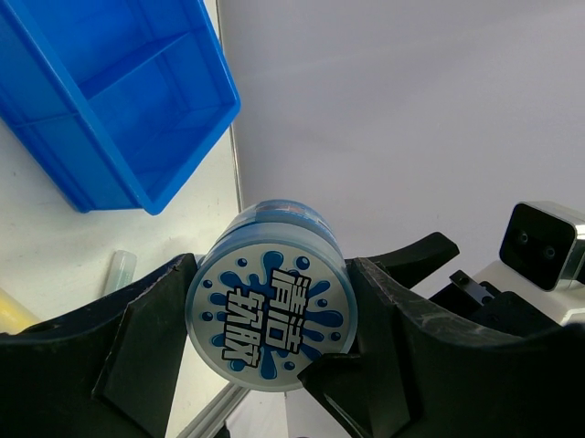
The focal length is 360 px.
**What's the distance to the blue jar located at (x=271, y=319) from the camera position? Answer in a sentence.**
The image puts the blue jar located at (x=271, y=319) at a depth of 130 mm.

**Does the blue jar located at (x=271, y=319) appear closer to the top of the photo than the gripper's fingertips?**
No.

